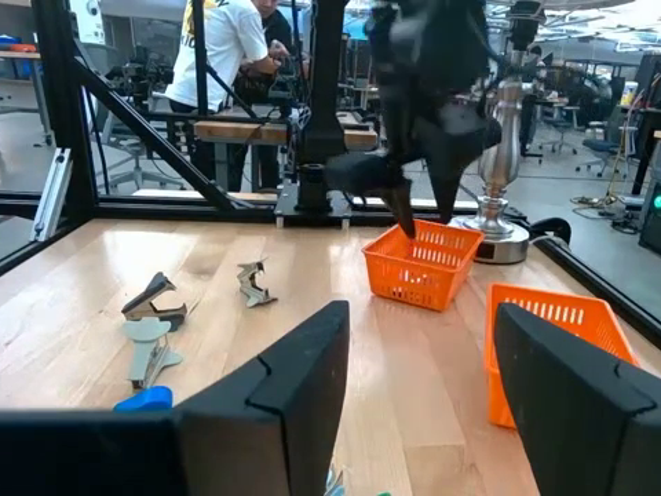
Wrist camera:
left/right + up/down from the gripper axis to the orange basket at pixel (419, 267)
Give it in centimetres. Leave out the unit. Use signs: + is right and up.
(2.5, -13.6)
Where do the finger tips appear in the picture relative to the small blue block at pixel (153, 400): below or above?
above
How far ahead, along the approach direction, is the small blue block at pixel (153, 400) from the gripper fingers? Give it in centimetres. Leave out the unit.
15.6
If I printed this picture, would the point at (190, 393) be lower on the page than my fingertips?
yes
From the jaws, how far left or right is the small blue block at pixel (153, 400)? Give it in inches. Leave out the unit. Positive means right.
-6.8
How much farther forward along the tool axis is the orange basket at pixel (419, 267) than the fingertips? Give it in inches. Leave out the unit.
13.8
